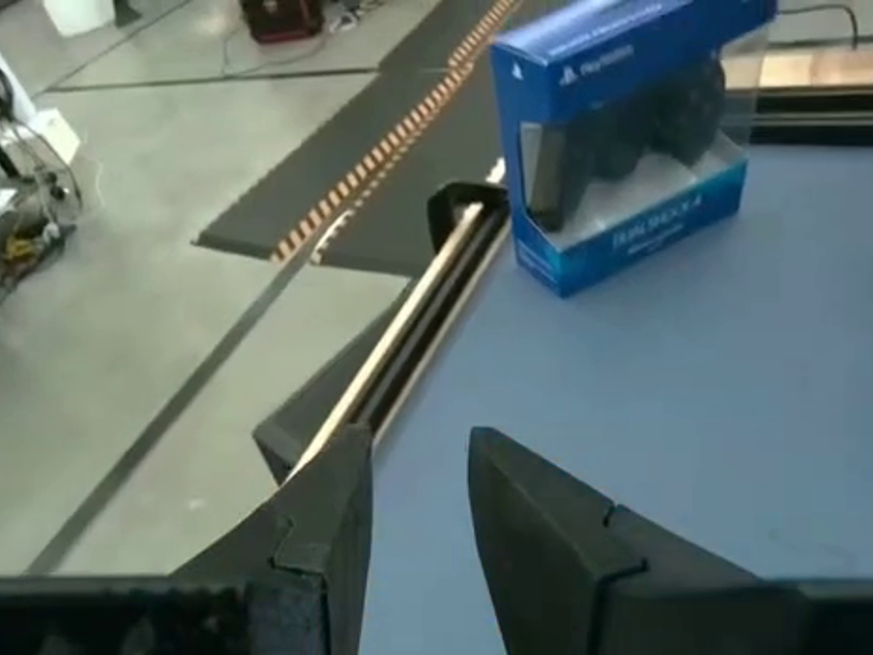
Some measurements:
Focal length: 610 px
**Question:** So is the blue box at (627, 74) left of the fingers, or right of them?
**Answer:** Right

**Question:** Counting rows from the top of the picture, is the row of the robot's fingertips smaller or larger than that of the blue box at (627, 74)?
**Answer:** Larger

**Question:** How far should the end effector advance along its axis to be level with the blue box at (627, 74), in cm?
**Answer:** 35 cm

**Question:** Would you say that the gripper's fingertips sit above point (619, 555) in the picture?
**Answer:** Yes

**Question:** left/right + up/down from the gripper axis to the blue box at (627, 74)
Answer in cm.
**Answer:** Right: 16 cm, then up: 9 cm

